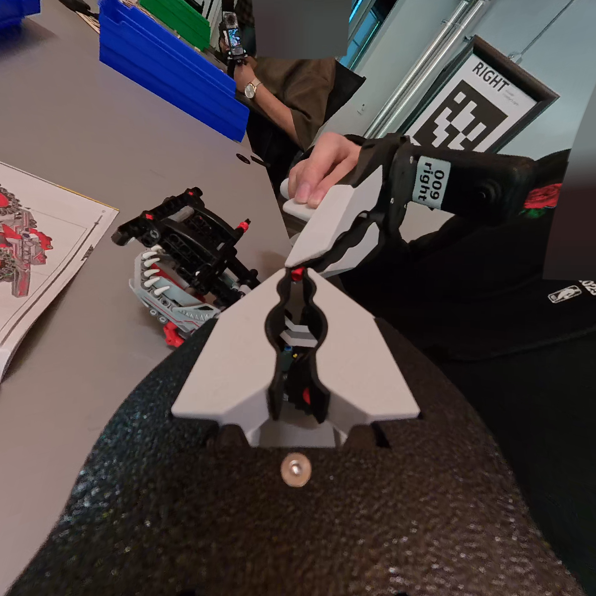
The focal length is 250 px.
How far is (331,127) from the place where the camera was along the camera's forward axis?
3591 mm

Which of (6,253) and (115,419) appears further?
(6,253)

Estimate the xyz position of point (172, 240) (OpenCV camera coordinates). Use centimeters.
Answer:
(-7.5, -3.4, 14.8)

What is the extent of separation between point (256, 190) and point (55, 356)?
435 millimetres

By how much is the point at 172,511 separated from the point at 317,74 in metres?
1.21

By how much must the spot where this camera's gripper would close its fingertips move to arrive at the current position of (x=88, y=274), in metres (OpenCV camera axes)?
(-0.173, -0.005, 0.054)

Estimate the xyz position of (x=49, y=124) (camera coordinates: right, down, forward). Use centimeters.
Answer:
(-28.2, -19.6, 28.3)

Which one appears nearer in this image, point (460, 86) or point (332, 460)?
point (332, 460)

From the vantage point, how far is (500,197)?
0.18m

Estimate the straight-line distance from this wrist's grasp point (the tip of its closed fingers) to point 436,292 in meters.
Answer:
0.21

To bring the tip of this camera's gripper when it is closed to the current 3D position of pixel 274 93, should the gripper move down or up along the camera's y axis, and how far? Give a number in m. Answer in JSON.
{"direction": "up", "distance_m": 0.764}

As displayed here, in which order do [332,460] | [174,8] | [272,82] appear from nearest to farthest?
1. [332,460]
2. [272,82]
3. [174,8]

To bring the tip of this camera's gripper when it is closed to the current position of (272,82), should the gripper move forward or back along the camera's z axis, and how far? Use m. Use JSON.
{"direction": "forward", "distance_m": 0.788}

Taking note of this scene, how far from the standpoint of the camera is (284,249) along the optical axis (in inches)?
16.56

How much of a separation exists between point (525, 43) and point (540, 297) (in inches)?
146.46

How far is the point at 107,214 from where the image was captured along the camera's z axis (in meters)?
0.25

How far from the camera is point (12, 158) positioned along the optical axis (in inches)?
9.09

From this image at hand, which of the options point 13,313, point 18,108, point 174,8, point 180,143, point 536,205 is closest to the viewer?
point 13,313

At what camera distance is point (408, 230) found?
8.342 ft

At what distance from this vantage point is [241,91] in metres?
0.93

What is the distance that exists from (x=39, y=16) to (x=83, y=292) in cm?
59.5

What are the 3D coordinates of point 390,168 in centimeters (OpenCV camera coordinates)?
(6.9, -9.7, 18.6)

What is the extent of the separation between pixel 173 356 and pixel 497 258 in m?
0.31

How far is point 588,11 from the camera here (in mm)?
2023

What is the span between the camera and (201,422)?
6.2 cm

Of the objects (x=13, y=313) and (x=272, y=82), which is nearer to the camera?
(x=13, y=313)

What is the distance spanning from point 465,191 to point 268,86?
107.6 cm
